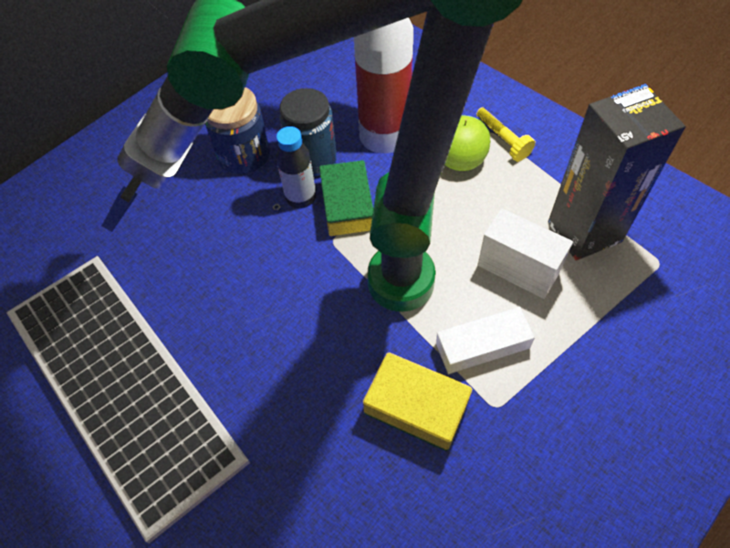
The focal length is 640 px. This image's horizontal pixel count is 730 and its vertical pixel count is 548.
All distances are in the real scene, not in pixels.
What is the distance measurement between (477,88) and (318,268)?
409 millimetres

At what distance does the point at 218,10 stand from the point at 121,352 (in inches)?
16.89

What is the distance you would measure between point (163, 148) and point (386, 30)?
316 mm

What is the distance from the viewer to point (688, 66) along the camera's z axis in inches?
75.64

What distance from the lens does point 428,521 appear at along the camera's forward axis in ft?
2.22

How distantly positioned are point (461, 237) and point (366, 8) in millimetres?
444

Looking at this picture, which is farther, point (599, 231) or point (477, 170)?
point (477, 170)

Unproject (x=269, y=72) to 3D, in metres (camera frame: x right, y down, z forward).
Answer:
(-0.156, -0.330, 1.047)

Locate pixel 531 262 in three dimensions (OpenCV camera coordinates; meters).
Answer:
(0.200, -0.014, 0.766)

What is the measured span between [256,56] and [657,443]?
58.5cm

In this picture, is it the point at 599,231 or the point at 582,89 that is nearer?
the point at 599,231

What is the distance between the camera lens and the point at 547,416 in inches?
28.83

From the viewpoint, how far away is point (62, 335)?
2.592ft

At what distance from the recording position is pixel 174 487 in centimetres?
69.2

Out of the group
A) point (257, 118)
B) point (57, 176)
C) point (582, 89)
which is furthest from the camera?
point (582, 89)

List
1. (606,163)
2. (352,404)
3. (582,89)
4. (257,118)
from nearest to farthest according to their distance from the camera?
1. (606,163)
2. (352,404)
3. (257,118)
4. (582,89)

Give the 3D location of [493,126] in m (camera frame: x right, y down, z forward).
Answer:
(0.188, -0.216, 0.937)

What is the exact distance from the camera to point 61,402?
0.75 metres

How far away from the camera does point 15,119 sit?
924 mm

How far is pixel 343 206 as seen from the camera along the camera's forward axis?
0.85 metres

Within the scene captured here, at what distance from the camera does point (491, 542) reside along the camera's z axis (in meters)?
0.67

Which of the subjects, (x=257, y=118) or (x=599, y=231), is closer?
(x=599, y=231)

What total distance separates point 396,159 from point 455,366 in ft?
0.89
